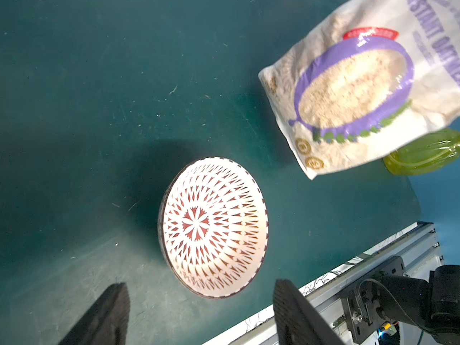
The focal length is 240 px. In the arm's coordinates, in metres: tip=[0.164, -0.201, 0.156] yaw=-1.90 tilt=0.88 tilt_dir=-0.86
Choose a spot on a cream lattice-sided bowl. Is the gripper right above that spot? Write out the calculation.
Cream lattice-sided bowl: at (212, 213)
Going straight down, the gripper lands at: (117, 245)
Gap right in the image ≈ 0.091 m
Gap up in the image ≈ 0.026 m
Image right, in the arm's axes = (cos(yaw), sin(yaw)) = (cos(-1.90), sin(-1.90)) = (-0.323, -0.946)
Image up, in the arm's axes = (-sin(yaw), cos(yaw)) = (0.946, -0.323)
Move = gap right × image right + gap up × image up = 0.091 × (-0.323, -0.946) + 0.026 × (0.946, -0.323) = (-0.005, -0.094) m
Goal = tip + move = (0.164, -0.201) + (-0.005, -0.094) = (0.159, -0.295) m
Distance to move = √((-0.005)² + (-0.094)²) = 0.094 m
Lined up (within 0.02 m)? 0.094 ≥ 0.02, so no
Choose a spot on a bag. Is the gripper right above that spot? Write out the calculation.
Bag: at (403, 64)
Going straight down, the gripper lands at: (117, 245)
Gap right in the image ≈ 0.206 m
Gap up in the image ≈ 0.150 m
Image right, in the arm's axes = (cos(yaw), sin(yaw)) = (cos(-1.90), sin(-1.90)) = (-0.323, -0.946)
Image up, in the arm's axes = (-sin(yaw), cos(yaw)) = (0.946, -0.323)
Move = gap right × image right + gap up × image up = 0.206 × (-0.323, -0.946) + 0.150 × (0.946, -0.323) = (0.075, -0.243) m
Goal = tip + move = (0.164, -0.201) + (0.075, -0.243) = (0.239, -0.444) m
Distance to move = √(0.075² + (-0.243)²) = 0.254 m
Lined up (within 0.02 m)? 0.254 ≥ 0.02, so no
